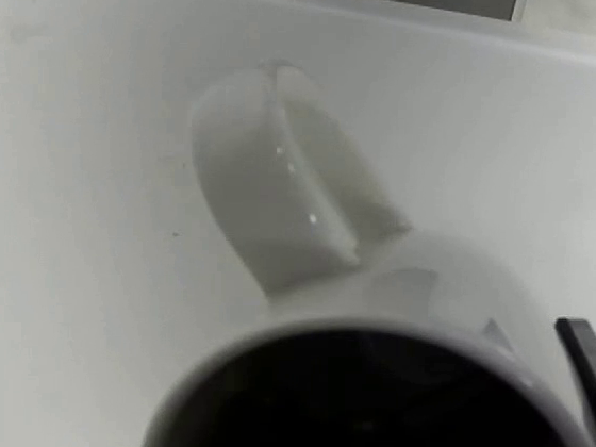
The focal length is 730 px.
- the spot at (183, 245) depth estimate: 42.5 cm
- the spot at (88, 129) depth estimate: 42.0 cm
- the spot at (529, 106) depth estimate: 29.6 cm
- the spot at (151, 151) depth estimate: 40.5 cm
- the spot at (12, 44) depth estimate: 41.8 cm
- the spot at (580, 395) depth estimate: 12.3 cm
